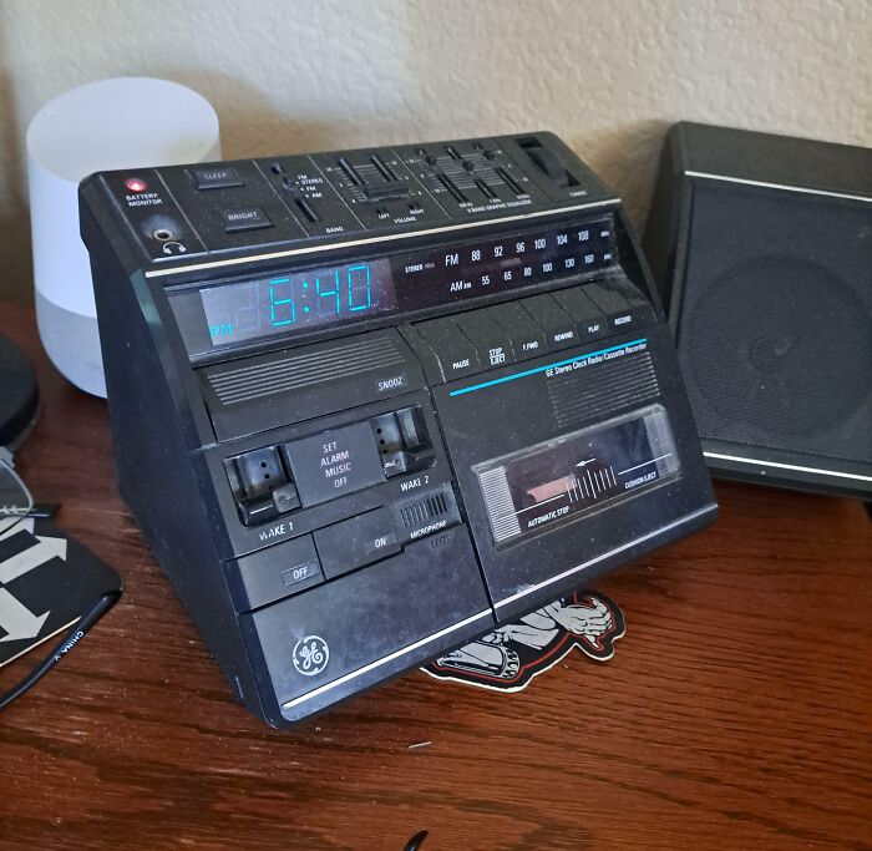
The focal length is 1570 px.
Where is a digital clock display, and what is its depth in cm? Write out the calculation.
Position in the image: (297, 302)
Edges: (207, 317), (391, 284)
Size in the image = √((391 − 207)² + (317 − 284)²) = 187 px
Real size ≈ 7.1 cm
Distance from the camera = focal length × real size / size in the image = 1570 × 7.1 / 187 = 59.6 cm
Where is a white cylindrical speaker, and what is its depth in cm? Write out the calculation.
Position in the image: (80, 155)
Edges: (45, 349), (137, 77)
Size in the image = √((137 − 45)² + (349 − 77)²) = 287 px
Real size ≈ 12.6 cm
Distance from the camera = focal length × real size / size in the image = 1570 × 12.6 / 287 = 68.9 cm
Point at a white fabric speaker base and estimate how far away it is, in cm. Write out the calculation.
Position in the image: (72, 345)
Edges: (37, 289), (105, 398)
Size in the image = √((105 − 37)² + (398 − 289)²) = 128 px
Real size ≈ 5.8 cm
Distance from the camera = focal length × real size / size in the image = 1570 × 5.8 / 128 = 71.1 cm
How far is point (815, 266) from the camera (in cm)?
72.5
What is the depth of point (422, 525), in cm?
60.2
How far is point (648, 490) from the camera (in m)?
0.66
